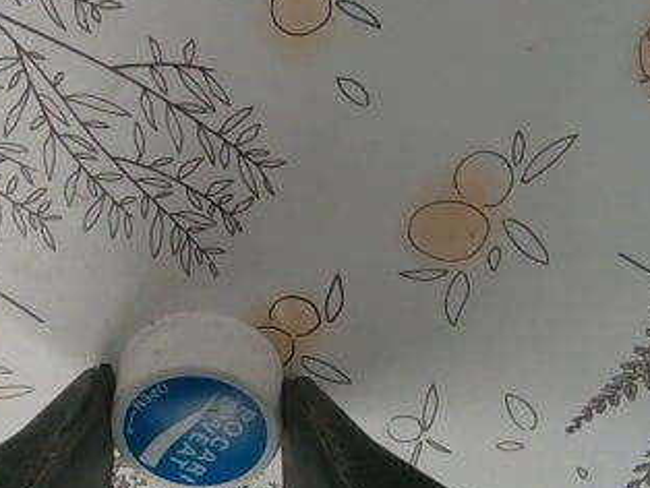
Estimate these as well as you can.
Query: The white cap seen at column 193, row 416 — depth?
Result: It's 0.131 m away.
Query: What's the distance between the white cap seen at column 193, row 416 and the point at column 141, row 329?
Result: Looks like 0.020 m.
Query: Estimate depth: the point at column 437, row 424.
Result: I'd estimate 0.155 m.
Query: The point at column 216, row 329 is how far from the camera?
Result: The depth is 0.137 m.
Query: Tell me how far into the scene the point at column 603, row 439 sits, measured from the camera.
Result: Maybe 0.158 m.
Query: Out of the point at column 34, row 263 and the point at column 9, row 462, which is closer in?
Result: Looks like the point at column 9, row 462.
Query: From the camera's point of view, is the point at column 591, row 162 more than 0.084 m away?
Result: Yes
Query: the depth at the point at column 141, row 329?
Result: The depth is 0.141 m.
